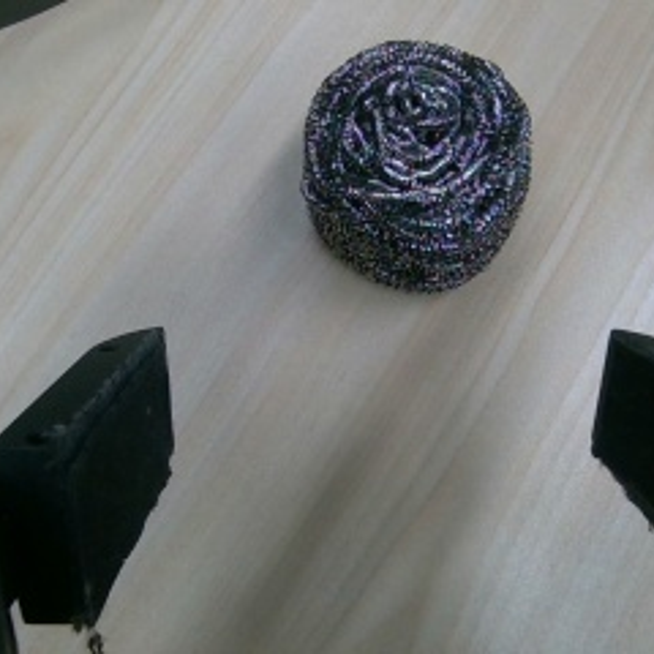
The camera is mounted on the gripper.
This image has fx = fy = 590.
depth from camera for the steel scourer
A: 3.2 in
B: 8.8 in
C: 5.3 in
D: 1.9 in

C: 5.3 in

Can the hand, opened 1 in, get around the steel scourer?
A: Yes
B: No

B: No

